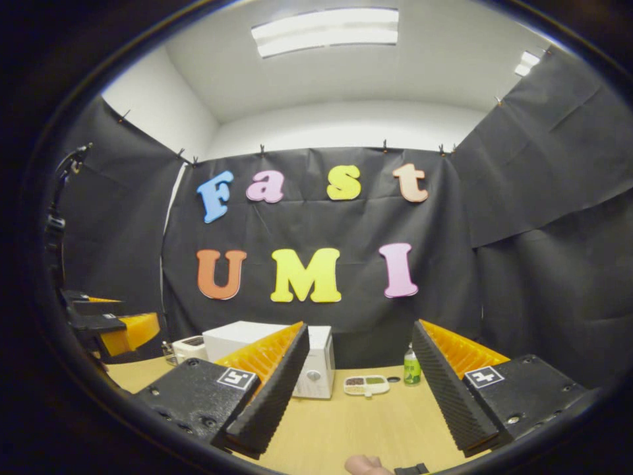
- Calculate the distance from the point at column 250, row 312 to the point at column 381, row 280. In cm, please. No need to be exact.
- About 68cm, straight-line.
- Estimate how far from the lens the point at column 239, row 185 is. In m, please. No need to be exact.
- Its depth is about 1.15m.
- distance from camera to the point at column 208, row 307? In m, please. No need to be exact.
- 1.00m.
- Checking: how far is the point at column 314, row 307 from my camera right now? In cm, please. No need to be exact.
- I'd say 94cm.
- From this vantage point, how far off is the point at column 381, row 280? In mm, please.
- 924mm, roughly.
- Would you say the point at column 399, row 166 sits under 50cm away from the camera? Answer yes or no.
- No.
